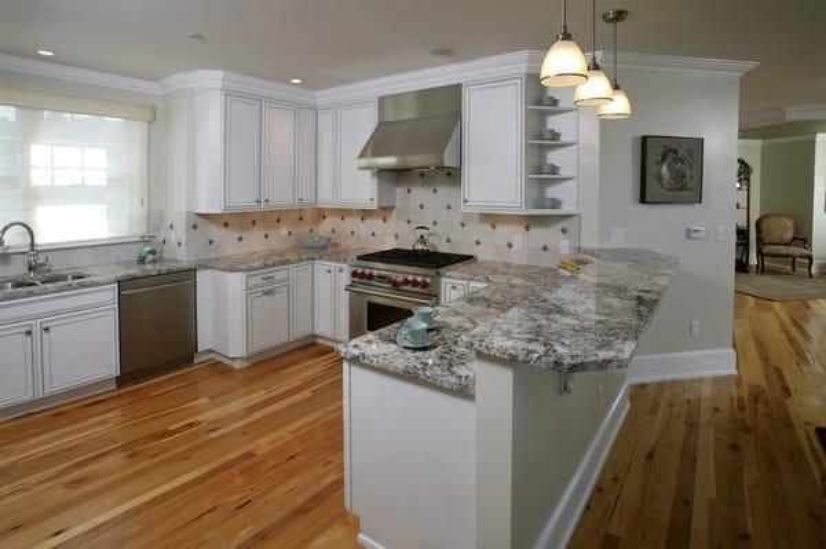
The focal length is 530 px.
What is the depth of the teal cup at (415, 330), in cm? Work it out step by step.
Opposite edges: (397, 339), (430, 339)
Physical size ≈ 13.0 cm
Size in the image = 430 - 397 = 33 px
Distance from the camera = focal length · physical size / size in the image = 530 · 13.0 / 33 = 208.8 cm
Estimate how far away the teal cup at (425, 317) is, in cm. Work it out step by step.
Opposite edges: (413, 314), (437, 314)
Physical size ≈ 10.1 cm
Size in the image = 437 - 413 = 24 px
Distance from the camera = focal length · physical size / size in the image = 530 · 10.1 / 24 = 223.0 cm
